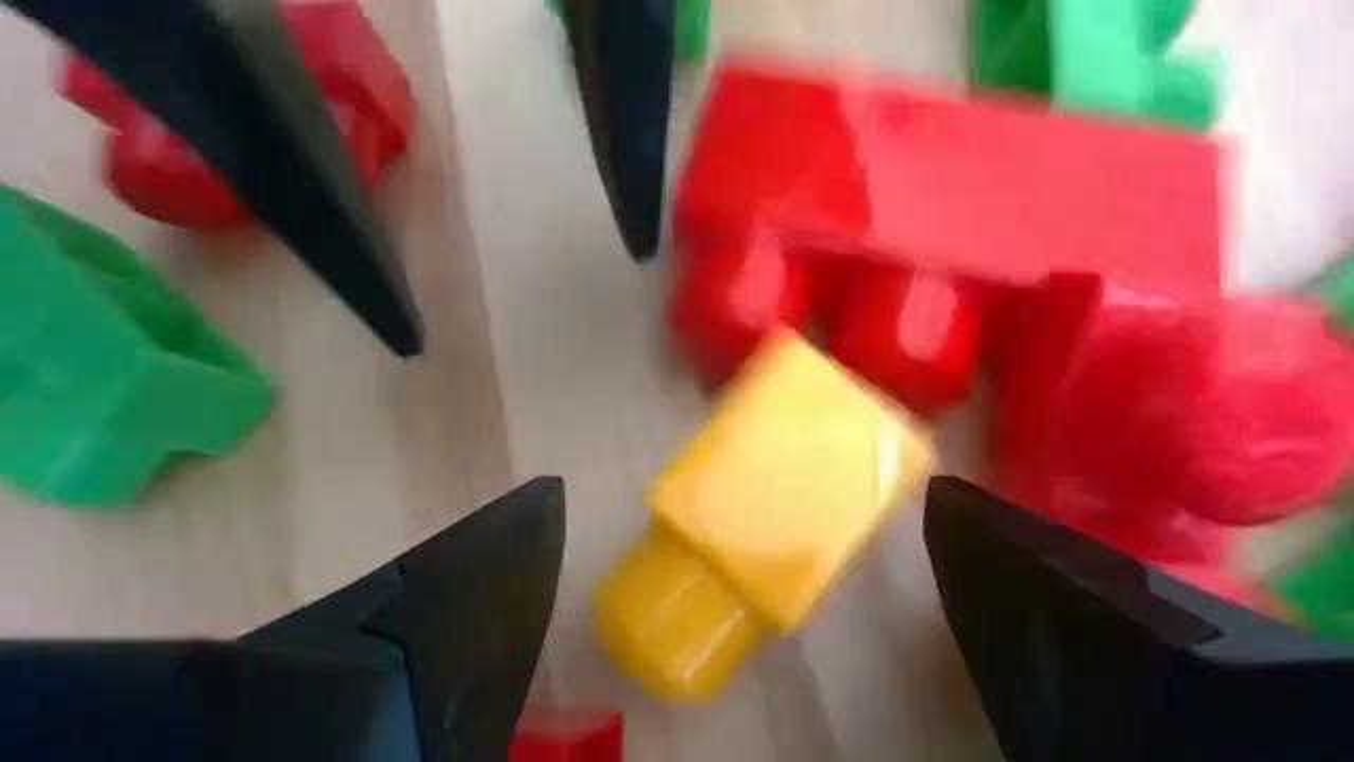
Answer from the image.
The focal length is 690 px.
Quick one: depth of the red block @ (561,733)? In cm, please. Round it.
about 12 cm
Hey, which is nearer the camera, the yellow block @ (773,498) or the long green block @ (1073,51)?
the yellow block
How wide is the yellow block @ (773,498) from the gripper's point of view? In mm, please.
about 30 mm
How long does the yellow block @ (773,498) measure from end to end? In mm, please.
about 57 mm
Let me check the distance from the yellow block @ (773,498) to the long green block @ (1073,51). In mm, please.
about 105 mm
